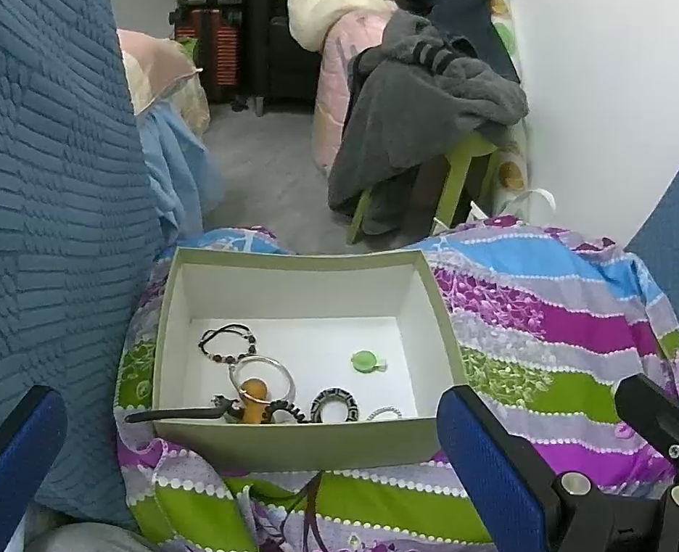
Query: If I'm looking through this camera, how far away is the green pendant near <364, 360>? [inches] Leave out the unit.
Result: 18.4
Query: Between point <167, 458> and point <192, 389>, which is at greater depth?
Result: point <192, 389>
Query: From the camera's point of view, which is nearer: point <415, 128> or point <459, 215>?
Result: point <415, 128>
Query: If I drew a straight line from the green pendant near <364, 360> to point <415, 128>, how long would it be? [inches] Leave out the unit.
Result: 23.4
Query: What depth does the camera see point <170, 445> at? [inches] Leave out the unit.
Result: 11.1
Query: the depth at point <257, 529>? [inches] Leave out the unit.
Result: 12.5
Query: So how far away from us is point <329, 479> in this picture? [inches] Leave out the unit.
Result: 14.9
